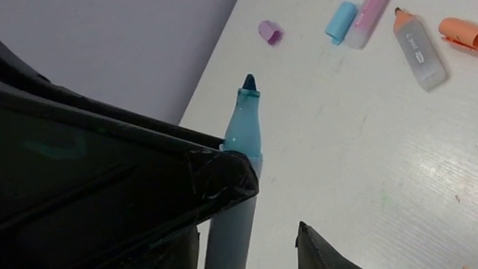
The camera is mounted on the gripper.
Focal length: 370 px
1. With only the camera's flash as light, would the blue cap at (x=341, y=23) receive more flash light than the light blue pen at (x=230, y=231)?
no
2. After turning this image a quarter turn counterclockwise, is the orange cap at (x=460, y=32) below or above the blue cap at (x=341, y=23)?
above
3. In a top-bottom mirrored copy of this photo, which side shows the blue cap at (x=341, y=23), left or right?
right
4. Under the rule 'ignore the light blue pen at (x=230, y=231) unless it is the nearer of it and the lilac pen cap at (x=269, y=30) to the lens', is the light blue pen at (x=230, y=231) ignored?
no
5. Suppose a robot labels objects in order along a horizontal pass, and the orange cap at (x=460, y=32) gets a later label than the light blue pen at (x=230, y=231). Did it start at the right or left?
left
